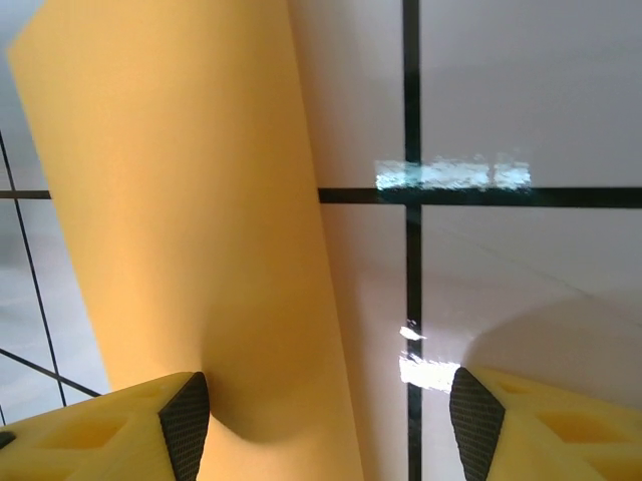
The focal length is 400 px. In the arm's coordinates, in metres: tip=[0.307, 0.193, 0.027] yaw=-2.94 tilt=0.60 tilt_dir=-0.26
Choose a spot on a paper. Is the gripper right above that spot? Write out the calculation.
Paper: at (192, 200)
Going straight down, the gripper lands at: (344, 376)
Offset right in the image ≈ -0.031 m
Offset up in the image ≈ 0.044 m
Image right, in the arm's axes = (cos(yaw), sin(yaw)) = (cos(-2.94), sin(-2.94)) = (-0.980, -0.200)
Image up, in the arm's axes = (-sin(yaw), cos(yaw)) = (0.200, -0.980)
Move = offset right × image right + offset up × image up = -0.031 × (-0.980, -0.200) + 0.044 × (0.200, -0.980) = (0.039, -0.037) m
Target = tip + move = (0.307, 0.193) + (0.039, -0.037) = (0.346, 0.156) m
Distance to move = √(0.039² + (-0.037)²) = 0.054 m
Lined up (within 0.02 m)? 0.054 ≥ 0.02, so no
